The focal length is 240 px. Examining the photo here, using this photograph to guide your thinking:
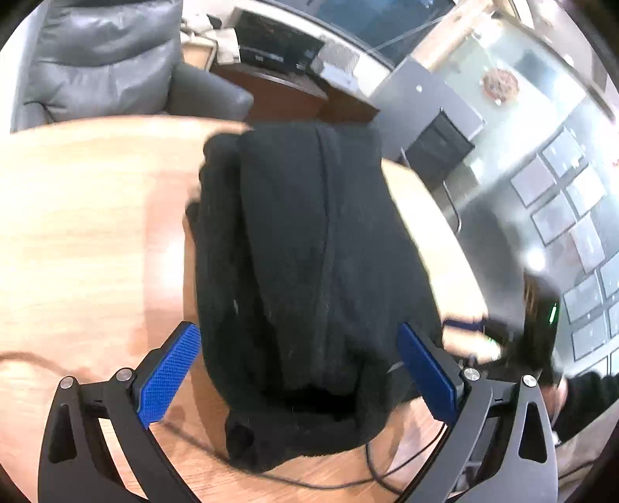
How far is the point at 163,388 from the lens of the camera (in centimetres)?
6.4

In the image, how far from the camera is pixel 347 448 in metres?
0.14

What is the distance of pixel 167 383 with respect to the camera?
0.07 metres

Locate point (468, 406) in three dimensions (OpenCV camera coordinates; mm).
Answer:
(47, 45, 48)

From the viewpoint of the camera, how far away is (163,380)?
65 mm

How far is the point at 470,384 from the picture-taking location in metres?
0.06

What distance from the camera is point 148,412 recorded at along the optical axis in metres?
0.05

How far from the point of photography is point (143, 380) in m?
0.06

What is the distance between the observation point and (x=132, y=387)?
5.3 centimetres

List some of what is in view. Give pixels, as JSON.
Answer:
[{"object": "thin black cable", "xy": [349, 484]}, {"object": "grey armchair", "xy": [103, 60]}, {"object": "round wooden table", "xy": [76, 231]}, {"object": "black fleece garment", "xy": [310, 271]}]
